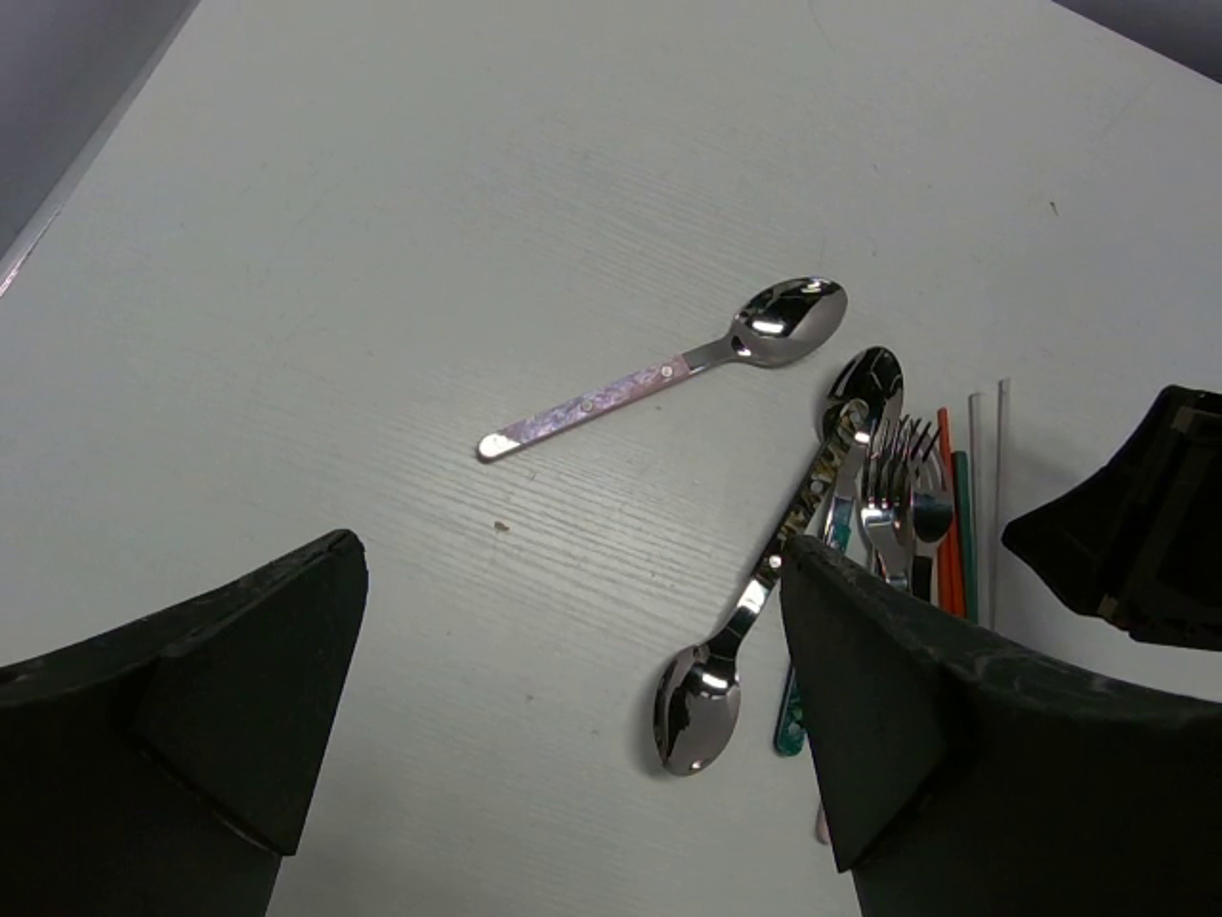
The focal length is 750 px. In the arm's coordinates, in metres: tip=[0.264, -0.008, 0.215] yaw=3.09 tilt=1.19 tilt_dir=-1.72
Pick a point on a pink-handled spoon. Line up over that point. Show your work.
Pink-handled spoon: at (659, 373)
Where the gripper would land: (483, 628)
Offset right in the picture ~ 0.082 m
Offset up in the picture ~ 0.128 m
Picture right, in the arm's axes = (cos(yaw), sin(yaw)) = (cos(3.09), sin(3.09)) = (-0.999, 0.052)
Picture up, in the arm's axes = (-sin(yaw), cos(yaw)) = (-0.052, -0.999)
Move = offset right * picture right + offset up * picture up = 0.082 * (-0.999, 0.052) + 0.128 * (-0.052, -0.999) = (-0.089, -0.124) m
Target = tip + move = (0.264, -0.008) + (-0.089, -0.124) = (0.175, -0.132) m
Length of the move = sqrt((-0.089)**2 + (-0.124)**2) = 0.153 m
Lined up before moving (within 0.02 m)? 0.153 >= 0.02, so no
